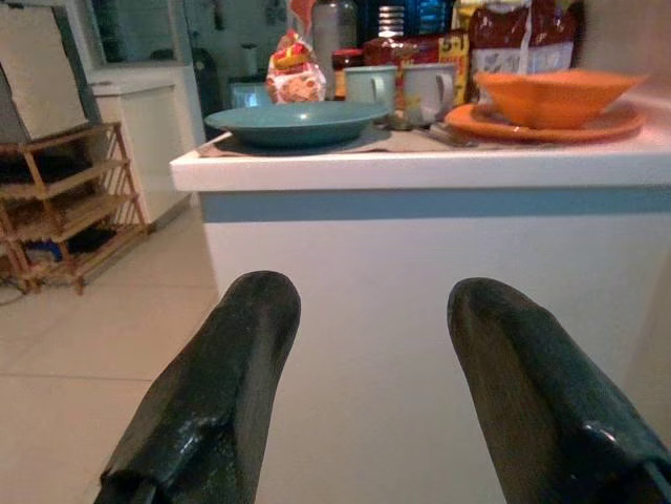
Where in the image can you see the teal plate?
(297, 122)

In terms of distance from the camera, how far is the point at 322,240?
50.5 centimetres

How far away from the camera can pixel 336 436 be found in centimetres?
65.9

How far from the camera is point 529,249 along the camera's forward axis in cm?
48.7

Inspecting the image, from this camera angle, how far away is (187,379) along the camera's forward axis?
6.2 centimetres

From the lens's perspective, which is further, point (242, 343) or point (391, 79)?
point (391, 79)

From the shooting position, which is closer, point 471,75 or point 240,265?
point 240,265

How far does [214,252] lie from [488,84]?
1.296ft

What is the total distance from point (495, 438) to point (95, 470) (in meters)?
1.174

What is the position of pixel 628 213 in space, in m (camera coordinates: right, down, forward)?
(0.311, -0.042, 0.458)

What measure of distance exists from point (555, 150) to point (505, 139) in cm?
5.9

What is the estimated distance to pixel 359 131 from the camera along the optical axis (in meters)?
0.485

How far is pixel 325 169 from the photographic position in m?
0.451

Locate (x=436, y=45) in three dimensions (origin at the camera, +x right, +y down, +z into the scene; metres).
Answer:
(0.164, -0.347, 0.714)

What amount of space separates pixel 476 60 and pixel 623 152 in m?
0.372

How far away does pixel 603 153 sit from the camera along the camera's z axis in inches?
16.53

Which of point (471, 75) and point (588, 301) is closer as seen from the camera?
point (588, 301)

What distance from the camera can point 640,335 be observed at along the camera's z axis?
0.530 m
